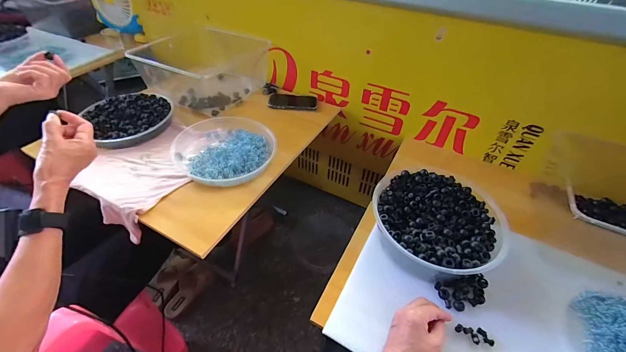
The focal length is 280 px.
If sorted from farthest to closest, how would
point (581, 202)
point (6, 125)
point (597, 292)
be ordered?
point (6, 125), point (581, 202), point (597, 292)

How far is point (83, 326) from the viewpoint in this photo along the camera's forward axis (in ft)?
1.591

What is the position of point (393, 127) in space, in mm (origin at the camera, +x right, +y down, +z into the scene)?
(246, -151, 845)

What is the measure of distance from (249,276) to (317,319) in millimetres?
636

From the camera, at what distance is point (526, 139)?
660 mm

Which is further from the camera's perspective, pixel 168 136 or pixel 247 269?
pixel 247 269

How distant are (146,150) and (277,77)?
48.2cm

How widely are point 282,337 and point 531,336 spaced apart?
0.688 meters

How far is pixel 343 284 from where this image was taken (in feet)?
1.678

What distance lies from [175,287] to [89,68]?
1.025m

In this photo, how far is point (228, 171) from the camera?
0.641m

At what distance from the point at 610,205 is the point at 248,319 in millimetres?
1018

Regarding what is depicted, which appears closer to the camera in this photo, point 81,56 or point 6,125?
point 6,125

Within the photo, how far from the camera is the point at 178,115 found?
2.674ft

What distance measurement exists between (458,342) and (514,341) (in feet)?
0.294

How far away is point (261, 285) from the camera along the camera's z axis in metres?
1.027

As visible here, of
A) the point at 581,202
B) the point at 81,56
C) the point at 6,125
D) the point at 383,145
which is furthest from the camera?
the point at 81,56

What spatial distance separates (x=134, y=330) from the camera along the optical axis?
26.57 inches

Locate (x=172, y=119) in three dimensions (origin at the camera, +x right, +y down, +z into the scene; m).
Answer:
(-0.404, -0.162, 0.791)

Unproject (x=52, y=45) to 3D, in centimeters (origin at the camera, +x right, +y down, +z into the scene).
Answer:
(-107.9, -54.3, 114.1)

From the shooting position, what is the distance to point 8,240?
1.394ft

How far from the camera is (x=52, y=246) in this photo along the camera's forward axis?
0.426m

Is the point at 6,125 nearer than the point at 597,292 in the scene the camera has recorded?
No
